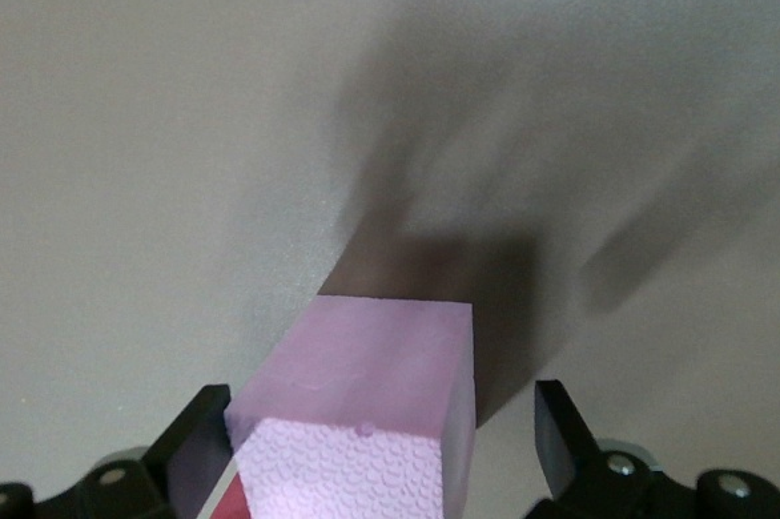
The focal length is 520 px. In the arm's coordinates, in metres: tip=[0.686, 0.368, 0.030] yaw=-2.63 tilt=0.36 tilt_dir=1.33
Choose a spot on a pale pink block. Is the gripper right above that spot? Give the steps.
Pale pink block: at (352, 425)
Spot straight below the gripper: (384, 389)
Error right in the picture ≈ 0.001 m
Error up in the picture ≈ 0.013 m (measured parallel to the ground, though from here the point appears below the landing spot)
Picture right, in the arm's axes = (cos(yaw), sin(yaw)) = (cos(-2.63), sin(-2.63)) = (-0.872, -0.490)
Picture up, in the arm's axes = (-sin(yaw), cos(yaw)) = (0.490, -0.872)
Move = error right · picture right + error up · picture up = 0.001 · (-0.872, -0.490) + 0.013 · (0.490, -0.872) = (0.005, -0.012) m
New position = tip + move = (0.686, 0.368) + (0.005, -0.012) = (0.691, 0.356) m
Length of the move = √(0.005² + (-0.012)²) = 0.013 m
Lined up (within 0.02 m)? 0.013 < 0.02, so yes
